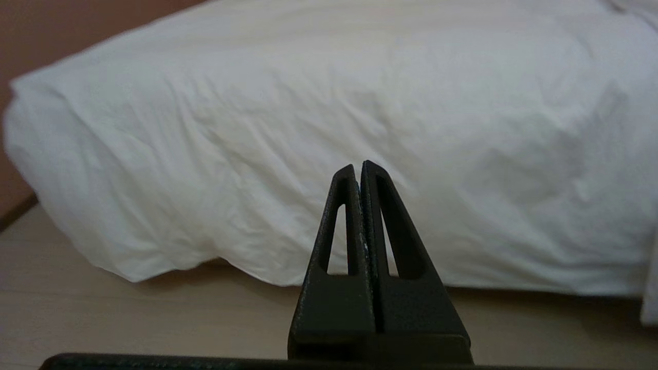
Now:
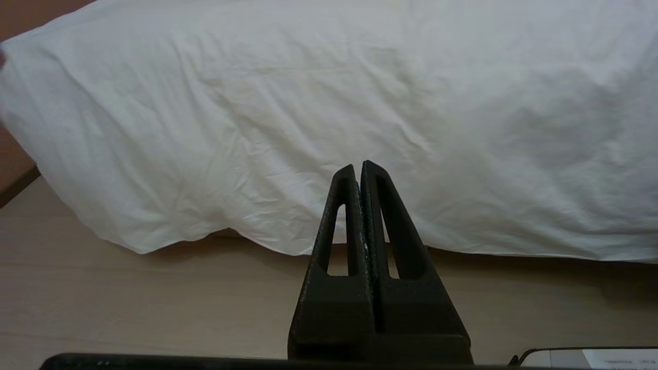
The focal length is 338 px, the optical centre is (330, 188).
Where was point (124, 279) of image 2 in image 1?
[115, 307]
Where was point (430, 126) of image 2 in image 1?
[408, 164]
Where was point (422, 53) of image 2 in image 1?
[399, 97]
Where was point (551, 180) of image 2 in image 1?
[523, 215]
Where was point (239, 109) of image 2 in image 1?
[230, 145]
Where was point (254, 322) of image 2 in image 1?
[242, 352]
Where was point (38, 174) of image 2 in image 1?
[36, 202]
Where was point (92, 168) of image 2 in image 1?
[89, 199]
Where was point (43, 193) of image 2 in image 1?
[41, 219]
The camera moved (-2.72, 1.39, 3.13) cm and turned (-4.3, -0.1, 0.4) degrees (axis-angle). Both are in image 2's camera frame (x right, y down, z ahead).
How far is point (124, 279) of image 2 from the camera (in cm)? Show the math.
Match in image 1: (115, 307)
Lens distortion: small
Without the rotation = (115, 307) rotated by (4.3, 0.1, -0.4) degrees = (122, 281)
Parallax in x = 122 - 124 = -2 px, too small to triangulate
Depth by eye: about 92.6 cm
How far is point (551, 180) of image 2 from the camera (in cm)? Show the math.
Match in image 1: (523, 215)
Lens distortion: small
Without the rotation = (523, 215) rotated by (4.3, 0.1, -0.4) degrees = (523, 188)
Parallax in x = 523 - 551 = -28 px
Pixels from centre = 523 - 330 = 193 px
Depth = (focal length * move right - pixels from centre * move ahead) / parallax = (338 * (-2.72) - 193 * 3.13) / (-28) = (-919.36 - 604.09) / (-28) = -1523.45 / (-28) = 54.4 cm
